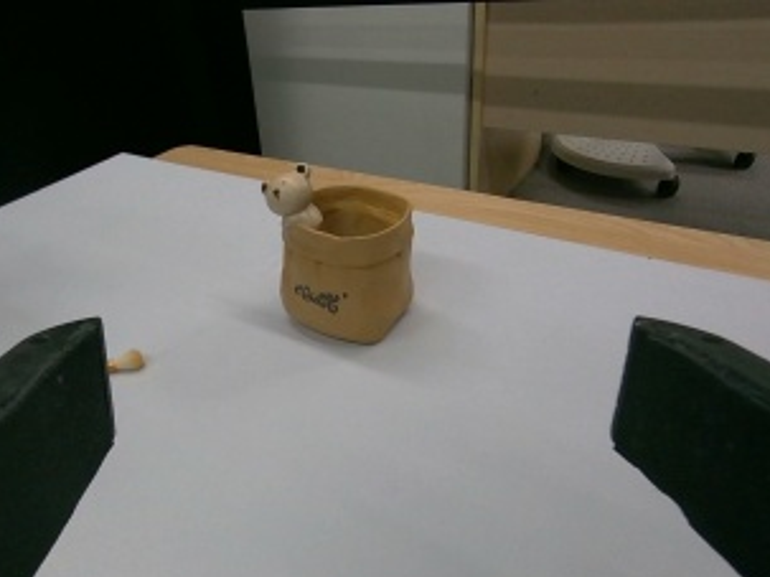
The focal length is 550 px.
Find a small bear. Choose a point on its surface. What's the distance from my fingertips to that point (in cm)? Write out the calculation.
Where the fingertips would meet: at (355, 337), depth: about 11.2 cm
Small bear: at (288, 189), depth: about 31.0 cm
Forward = object depth - fingertip depth = 31.0 - 11.2 = 19.8 cm
Right of the fingertips: about -2.2 cm
Down from the fingertips: about -7.1 cm
Total distance = sqrt(forward^2 + right^2 + down^2) = sqrt(19.8^2 + (-2.2)^2 + (-7.1)^2) = 21.1 cm
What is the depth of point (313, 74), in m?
1.68
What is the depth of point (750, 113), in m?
1.15
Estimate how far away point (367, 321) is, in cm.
33.0
